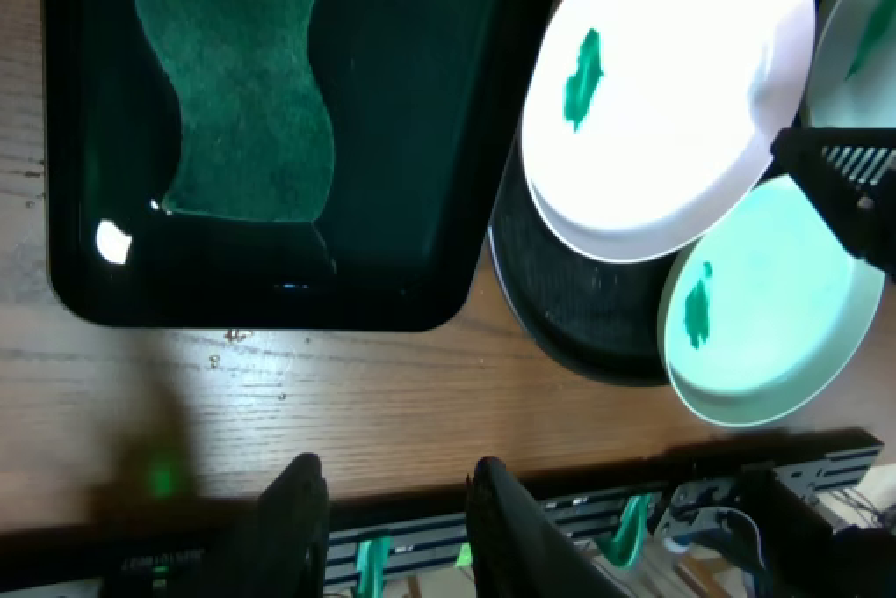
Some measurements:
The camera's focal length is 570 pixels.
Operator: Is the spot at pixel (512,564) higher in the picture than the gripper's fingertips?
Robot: no
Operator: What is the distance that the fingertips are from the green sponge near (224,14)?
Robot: about 18.7cm
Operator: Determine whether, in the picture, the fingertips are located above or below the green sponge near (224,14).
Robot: below
